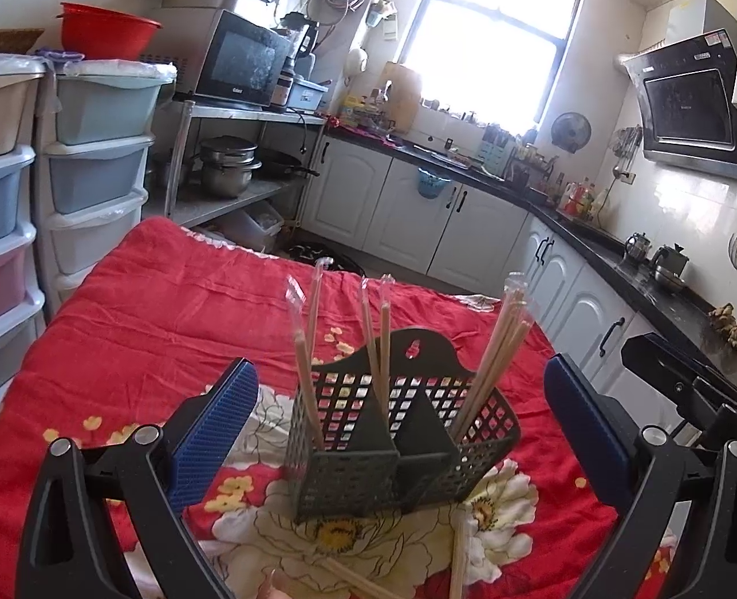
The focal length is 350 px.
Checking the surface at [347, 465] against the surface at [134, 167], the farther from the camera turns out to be the surface at [134, 167].
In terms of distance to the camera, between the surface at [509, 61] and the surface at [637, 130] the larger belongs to the surface at [509, 61].
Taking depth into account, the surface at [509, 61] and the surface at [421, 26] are 0.70 m apart.
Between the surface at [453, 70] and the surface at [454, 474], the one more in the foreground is the surface at [454, 474].
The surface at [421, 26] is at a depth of 1.97 m.
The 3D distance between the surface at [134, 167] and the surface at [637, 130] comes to 2.58 m.
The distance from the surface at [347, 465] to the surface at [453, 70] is 2.61 m.
